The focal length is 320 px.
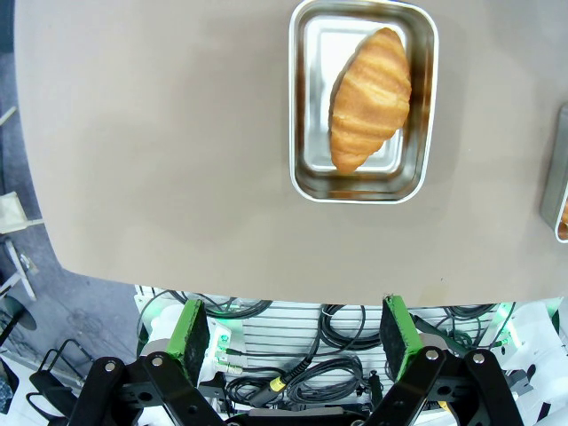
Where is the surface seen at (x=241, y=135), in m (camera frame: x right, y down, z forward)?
(-0.044, -0.087, 0.332)

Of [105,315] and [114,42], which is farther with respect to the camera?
[105,315]

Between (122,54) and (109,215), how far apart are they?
0.690 feet

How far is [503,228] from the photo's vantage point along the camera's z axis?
0.360 metres

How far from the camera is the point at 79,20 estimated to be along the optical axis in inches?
10.64

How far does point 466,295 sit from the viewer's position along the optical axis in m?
0.417

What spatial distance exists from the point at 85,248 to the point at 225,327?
0.339m

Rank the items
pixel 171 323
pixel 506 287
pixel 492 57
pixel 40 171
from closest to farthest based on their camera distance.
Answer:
pixel 492 57
pixel 40 171
pixel 506 287
pixel 171 323

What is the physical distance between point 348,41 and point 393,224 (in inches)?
8.38

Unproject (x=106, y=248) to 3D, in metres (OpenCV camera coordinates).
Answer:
(-0.257, 0.046, 0.419)

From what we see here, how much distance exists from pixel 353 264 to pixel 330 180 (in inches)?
4.88

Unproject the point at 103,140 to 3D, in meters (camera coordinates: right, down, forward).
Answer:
(-0.219, -0.093, 0.342)

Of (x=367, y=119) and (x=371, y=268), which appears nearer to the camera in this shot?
(x=367, y=119)

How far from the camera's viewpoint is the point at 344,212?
1.202ft

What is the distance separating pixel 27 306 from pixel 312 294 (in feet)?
8.726

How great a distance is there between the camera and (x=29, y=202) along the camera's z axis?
4.920ft

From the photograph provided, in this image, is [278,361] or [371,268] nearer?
[371,268]

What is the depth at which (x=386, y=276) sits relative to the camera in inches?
16.03

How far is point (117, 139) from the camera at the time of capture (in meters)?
0.341

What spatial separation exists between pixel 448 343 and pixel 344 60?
0.616 meters

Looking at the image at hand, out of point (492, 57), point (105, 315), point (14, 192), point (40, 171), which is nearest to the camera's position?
point (492, 57)

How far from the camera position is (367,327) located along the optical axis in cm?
63.5

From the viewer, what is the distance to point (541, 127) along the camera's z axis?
0.291m
